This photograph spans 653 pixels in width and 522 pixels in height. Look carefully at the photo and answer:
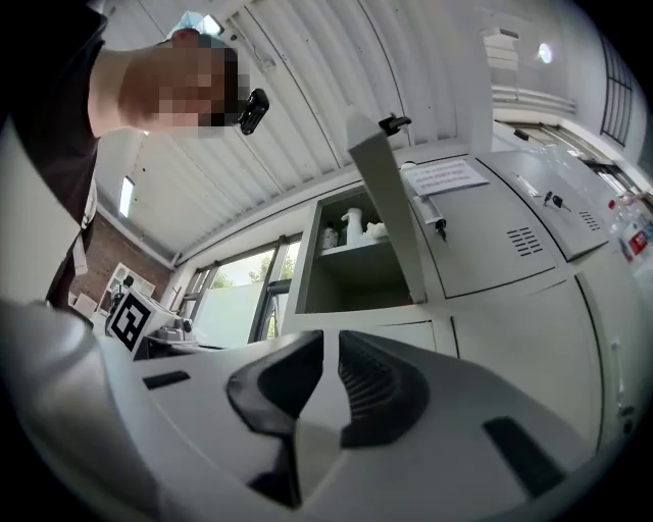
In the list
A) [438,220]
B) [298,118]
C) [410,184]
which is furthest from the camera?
[298,118]

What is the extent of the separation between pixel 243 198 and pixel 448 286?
226.8 centimetres

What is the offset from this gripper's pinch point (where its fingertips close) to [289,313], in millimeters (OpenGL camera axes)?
(-81, -74, -222)

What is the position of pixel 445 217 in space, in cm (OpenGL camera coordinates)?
(25.6, 8.7, -28.6)

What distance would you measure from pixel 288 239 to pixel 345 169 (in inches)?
42.60

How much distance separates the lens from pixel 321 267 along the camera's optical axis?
0.473m

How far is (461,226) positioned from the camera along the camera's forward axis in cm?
25.6

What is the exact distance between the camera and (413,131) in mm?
1061

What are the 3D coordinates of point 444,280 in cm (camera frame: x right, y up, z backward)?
(19.7, -4.0, -22.5)

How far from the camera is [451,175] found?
0.337 meters

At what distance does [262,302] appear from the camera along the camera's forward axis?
4.622 feet

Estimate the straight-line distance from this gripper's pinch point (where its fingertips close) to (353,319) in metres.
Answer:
0.172

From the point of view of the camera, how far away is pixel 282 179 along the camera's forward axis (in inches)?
64.07

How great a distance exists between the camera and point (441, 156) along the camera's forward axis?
40.80 inches

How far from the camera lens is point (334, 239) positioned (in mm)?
532

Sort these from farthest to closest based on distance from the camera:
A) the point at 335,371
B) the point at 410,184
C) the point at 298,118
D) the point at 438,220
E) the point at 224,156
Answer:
the point at 224,156
the point at 298,118
the point at 410,184
the point at 438,220
the point at 335,371

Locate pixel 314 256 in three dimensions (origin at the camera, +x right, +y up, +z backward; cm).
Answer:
(-4.1, 0.2, -45.1)

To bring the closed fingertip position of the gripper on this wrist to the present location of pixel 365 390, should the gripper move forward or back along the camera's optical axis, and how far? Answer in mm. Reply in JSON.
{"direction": "back", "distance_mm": 30}

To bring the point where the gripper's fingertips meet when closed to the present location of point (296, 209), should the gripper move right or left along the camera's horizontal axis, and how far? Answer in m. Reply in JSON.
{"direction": "left", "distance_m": 0.340}

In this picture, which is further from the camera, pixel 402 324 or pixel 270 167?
pixel 270 167

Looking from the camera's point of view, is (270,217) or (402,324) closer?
(402,324)

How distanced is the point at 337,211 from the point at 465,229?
1.431 feet

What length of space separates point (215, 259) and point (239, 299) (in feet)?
4.695

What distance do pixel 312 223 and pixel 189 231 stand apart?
3355mm

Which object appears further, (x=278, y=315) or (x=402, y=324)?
(x=278, y=315)

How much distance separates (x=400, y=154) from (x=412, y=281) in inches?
58.69

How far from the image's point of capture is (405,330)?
0.695 ft
